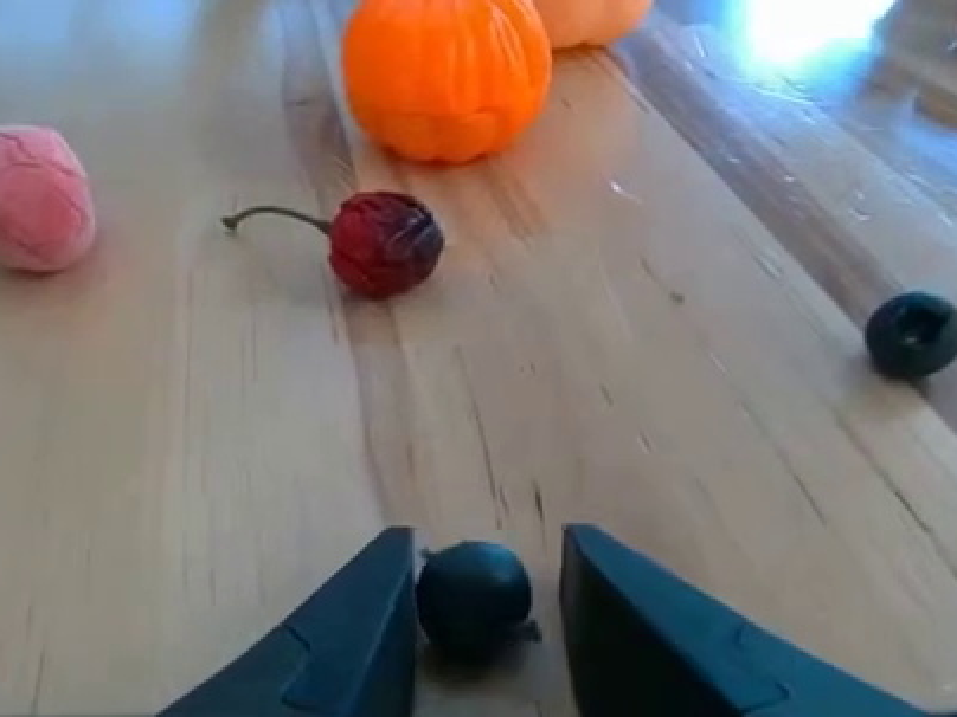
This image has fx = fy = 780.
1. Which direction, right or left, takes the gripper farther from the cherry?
right
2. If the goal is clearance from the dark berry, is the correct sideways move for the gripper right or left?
left
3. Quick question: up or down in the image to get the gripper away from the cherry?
down
